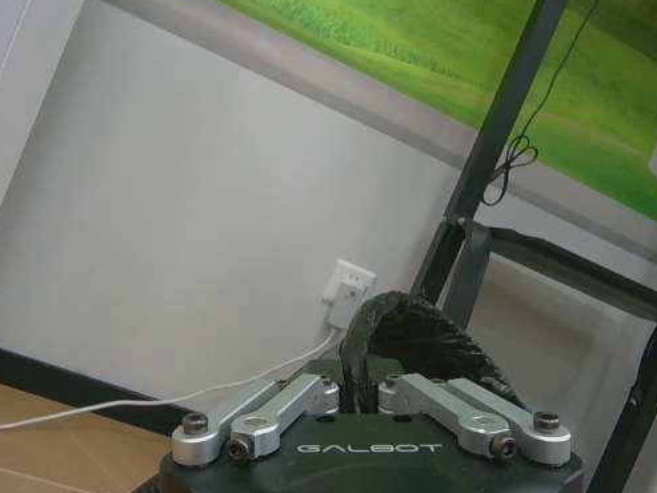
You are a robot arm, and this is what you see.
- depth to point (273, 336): 39.9 in
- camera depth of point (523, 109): 41.8 in
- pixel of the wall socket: (351, 285)
